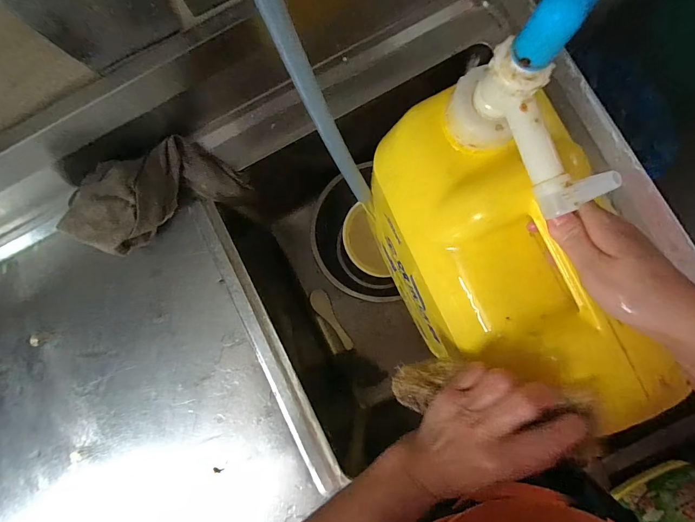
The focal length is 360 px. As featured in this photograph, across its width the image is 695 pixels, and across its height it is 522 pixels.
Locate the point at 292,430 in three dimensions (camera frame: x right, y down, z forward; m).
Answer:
(-0.074, 0.228, 0.482)

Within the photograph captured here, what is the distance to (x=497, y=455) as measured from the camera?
0.834ft

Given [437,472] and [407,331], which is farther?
[407,331]

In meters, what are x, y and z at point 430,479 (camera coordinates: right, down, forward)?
(0.068, 0.179, 0.293)

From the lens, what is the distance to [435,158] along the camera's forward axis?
320 millimetres

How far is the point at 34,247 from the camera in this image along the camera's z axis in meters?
0.54

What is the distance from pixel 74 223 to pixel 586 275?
536 millimetres

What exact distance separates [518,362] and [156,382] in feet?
1.55

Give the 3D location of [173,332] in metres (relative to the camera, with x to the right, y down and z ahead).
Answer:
(-0.249, 0.103, 0.512)

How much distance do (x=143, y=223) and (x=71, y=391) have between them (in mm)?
278

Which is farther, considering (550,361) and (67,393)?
(67,393)

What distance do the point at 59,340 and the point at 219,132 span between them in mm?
381

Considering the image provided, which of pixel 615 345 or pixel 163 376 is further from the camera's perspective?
pixel 163 376

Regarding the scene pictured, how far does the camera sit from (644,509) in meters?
0.72

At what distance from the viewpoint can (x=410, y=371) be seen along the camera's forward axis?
35.7 cm

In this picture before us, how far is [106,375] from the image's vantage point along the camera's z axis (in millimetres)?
516

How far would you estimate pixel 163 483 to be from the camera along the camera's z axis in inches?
22.26

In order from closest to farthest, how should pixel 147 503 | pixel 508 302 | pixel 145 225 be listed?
1. pixel 508 302
2. pixel 145 225
3. pixel 147 503

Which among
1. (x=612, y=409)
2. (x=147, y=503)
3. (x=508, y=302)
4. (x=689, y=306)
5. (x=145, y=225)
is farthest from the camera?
(x=147, y=503)

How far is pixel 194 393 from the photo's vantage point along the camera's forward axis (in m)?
0.50

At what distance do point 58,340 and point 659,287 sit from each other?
69.2 cm

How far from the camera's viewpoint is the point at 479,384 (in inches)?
10.95

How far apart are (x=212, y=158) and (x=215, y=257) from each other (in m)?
0.14
